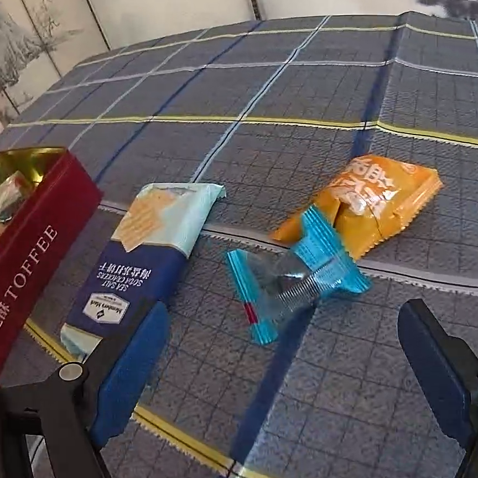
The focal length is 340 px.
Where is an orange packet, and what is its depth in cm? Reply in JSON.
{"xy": [373, 200], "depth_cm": 14.7}
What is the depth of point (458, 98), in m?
0.239
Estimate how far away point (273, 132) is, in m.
0.254
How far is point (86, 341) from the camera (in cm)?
14.4
